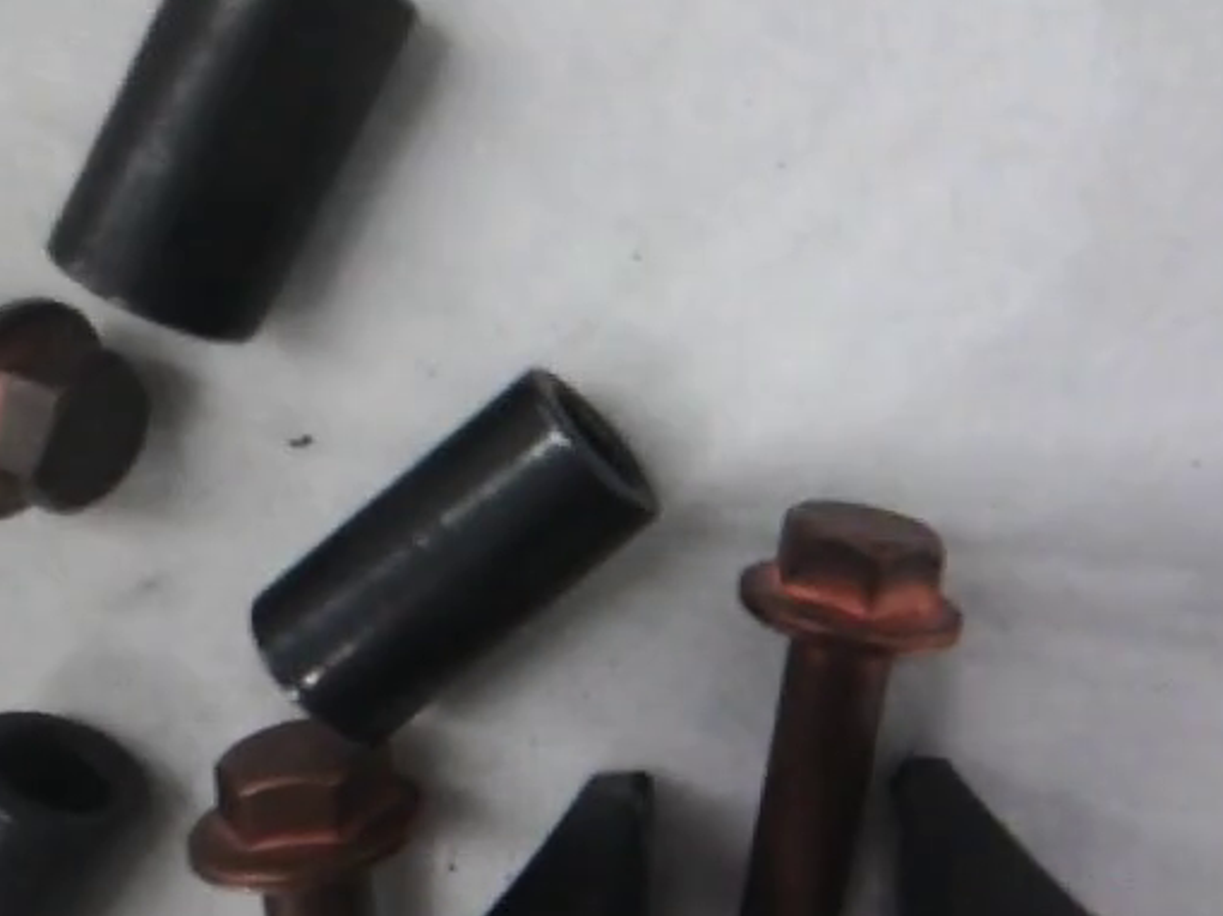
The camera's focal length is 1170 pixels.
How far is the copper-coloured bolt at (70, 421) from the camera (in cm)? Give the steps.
True size ≈ 1.9 cm
Edge pixels: (70, 308), (70, 509)
Apparent size = 509 − 308 = 201 px
Depth = focal length × true size ÷ apparent size = 1170 × 1.9 ÷ 201 = 11.1 cm
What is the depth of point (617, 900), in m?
0.092
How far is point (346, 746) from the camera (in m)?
0.112
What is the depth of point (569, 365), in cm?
11.1
